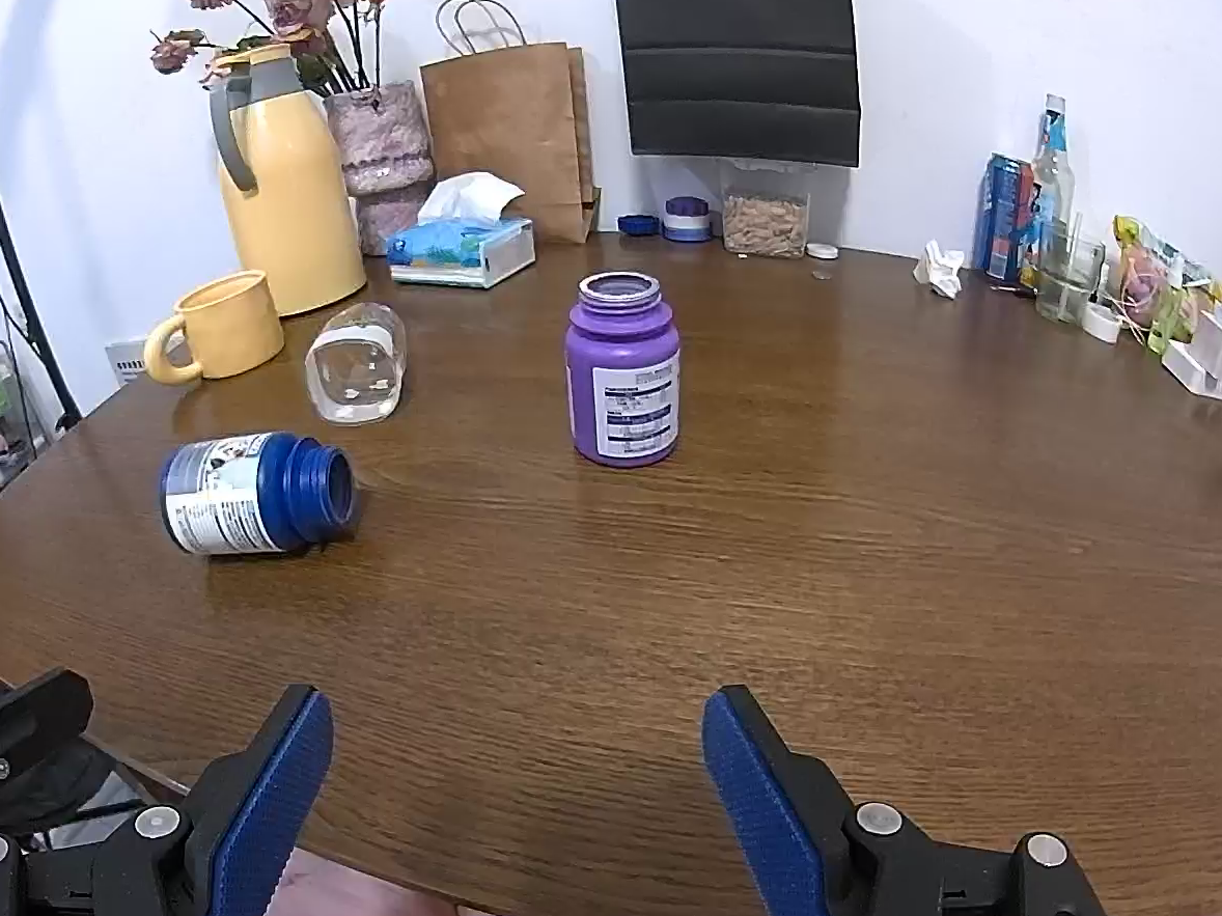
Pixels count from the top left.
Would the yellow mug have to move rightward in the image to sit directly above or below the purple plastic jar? yes
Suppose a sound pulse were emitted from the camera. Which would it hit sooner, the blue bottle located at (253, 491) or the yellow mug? the blue bottle
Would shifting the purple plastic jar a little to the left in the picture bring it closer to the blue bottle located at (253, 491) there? yes
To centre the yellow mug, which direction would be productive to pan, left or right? left
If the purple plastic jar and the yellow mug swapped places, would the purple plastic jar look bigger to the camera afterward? no
